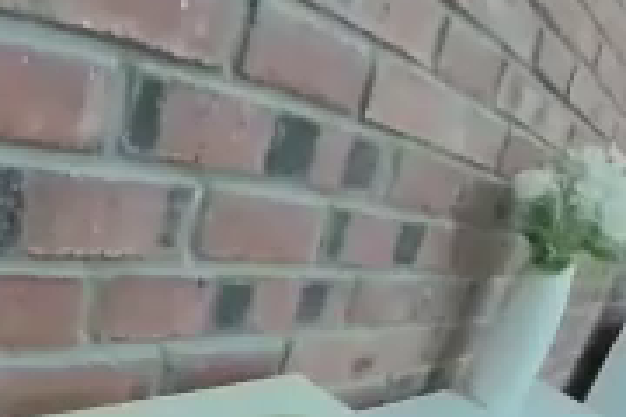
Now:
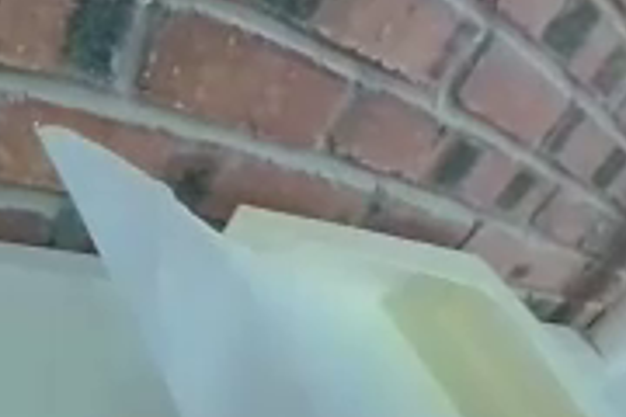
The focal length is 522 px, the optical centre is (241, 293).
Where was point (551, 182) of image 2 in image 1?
[347, 280]
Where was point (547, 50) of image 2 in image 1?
[277, 177]
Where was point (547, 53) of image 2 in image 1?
[278, 180]
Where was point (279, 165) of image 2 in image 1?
[49, 367]
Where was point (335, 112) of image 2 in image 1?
[82, 308]
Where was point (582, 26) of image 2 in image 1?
[304, 142]
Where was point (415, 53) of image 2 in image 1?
[137, 234]
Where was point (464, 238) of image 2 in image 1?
[280, 361]
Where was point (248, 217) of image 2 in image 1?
out of view
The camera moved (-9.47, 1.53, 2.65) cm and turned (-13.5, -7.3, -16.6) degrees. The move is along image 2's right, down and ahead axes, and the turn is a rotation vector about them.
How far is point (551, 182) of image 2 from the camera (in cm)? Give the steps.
Same point in image 1: (347, 280)
Lens distortion: too large to triangulate
Estimated depth ≈ 38.8 cm
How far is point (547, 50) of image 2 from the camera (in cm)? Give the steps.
Same point in image 1: (277, 177)
Lens distortion: too large to triangulate
Estimated depth ≈ 28.6 cm
